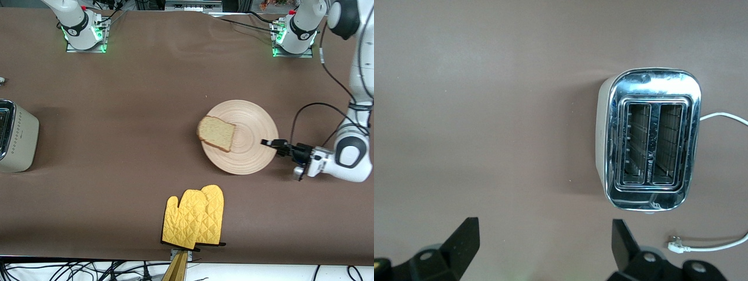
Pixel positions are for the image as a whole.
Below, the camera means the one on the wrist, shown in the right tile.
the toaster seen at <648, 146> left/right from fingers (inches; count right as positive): 6
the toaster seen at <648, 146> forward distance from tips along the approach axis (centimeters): 22
